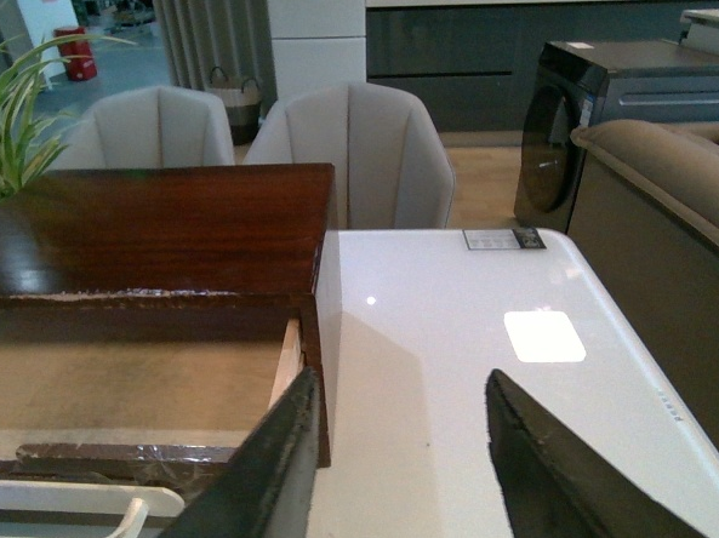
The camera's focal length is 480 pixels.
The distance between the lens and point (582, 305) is 71.7 cm.
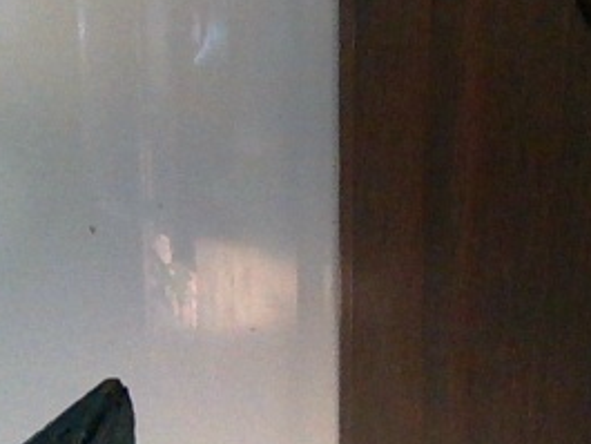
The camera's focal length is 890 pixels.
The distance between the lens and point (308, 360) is 26.1 cm.
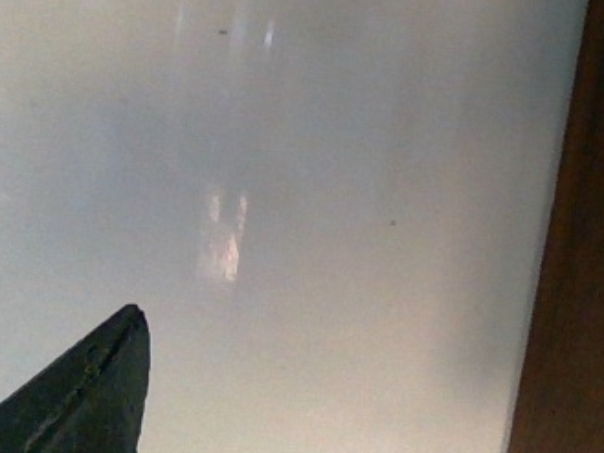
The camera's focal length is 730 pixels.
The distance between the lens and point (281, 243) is 23.6 cm.
